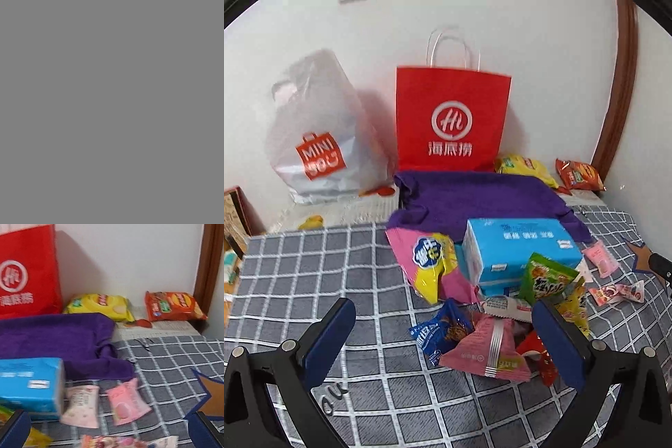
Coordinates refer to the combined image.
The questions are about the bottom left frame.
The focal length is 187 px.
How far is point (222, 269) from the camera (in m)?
0.46
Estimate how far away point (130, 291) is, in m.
0.57
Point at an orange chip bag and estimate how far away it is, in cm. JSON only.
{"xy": [175, 306], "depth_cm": 52.4}
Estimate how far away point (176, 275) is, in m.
0.55
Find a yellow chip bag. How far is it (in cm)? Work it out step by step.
Location: (102, 306)
Edge pixels: (70, 300), (131, 311)
Apparent size = √((131 − 70)² + (311 − 300)²) = 62 px
True size ≈ 17.5 cm
Depth = focal length × true size ÷ apparent size = 187 × 17.5 ÷ 62 = 52.8 cm
